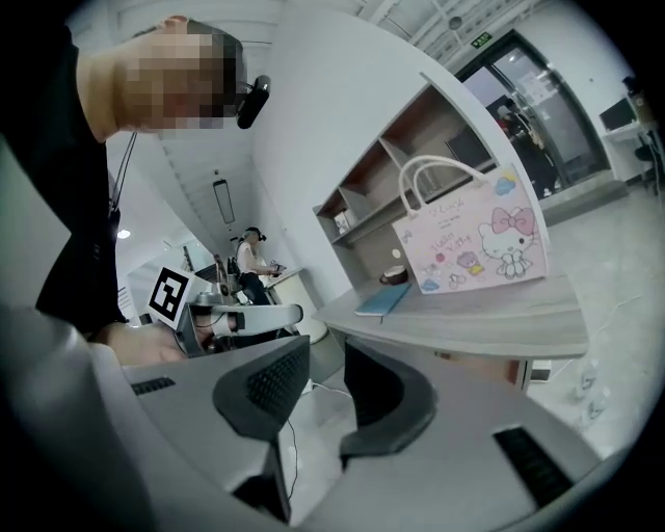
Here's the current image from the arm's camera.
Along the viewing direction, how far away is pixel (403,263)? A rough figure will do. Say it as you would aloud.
seven hundred sixty-four millimetres
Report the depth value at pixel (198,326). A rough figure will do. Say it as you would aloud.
one hundred fifty-three millimetres
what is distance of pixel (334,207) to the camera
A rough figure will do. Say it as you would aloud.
nine hundred seventy-one millimetres
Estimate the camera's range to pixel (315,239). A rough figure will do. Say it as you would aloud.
one thousand four hundred twenty millimetres
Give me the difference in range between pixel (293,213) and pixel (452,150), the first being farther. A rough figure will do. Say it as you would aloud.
one thousand two hundred thirty-five millimetres
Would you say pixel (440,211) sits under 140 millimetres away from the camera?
no
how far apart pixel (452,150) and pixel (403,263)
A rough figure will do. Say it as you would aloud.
five hundred forty-seven millimetres
